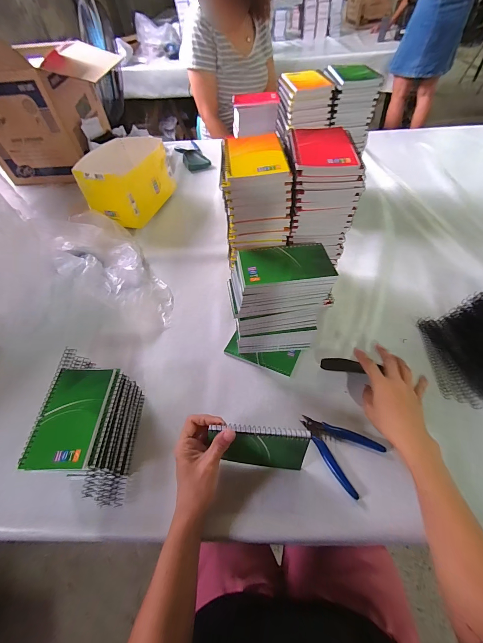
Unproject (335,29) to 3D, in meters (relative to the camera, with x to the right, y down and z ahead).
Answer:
(0.673, -2.100, 1.999)

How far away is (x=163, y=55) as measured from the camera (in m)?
1.924

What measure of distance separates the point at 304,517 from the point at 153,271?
22.13 inches

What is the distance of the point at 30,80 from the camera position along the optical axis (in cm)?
70.7

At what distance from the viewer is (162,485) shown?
402 millimetres

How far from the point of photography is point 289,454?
0.390 m

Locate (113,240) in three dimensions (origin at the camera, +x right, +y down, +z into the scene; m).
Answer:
(-0.306, -0.194, 0.665)

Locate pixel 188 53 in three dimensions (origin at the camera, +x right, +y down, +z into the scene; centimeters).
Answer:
(-18.0, -91.0, 94.4)

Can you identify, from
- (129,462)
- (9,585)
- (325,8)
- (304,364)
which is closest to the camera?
(129,462)

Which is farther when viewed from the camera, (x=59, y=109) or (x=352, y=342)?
(x=59, y=109)

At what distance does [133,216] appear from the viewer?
2.354 feet

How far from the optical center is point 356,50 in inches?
73.29

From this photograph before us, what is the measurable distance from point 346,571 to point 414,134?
1303 millimetres

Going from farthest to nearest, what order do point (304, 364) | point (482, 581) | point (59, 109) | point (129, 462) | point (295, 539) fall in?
1. point (59, 109)
2. point (304, 364)
3. point (129, 462)
4. point (295, 539)
5. point (482, 581)

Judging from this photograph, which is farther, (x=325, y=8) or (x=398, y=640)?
(x=325, y=8)

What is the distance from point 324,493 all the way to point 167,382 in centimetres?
29.6

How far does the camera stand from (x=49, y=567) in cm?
99.5

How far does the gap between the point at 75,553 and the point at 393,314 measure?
1357mm

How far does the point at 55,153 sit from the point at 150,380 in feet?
2.660

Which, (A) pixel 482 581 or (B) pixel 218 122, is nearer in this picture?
(A) pixel 482 581

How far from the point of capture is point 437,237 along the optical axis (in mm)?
678

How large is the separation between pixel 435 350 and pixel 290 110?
559mm

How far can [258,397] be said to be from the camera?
469 mm
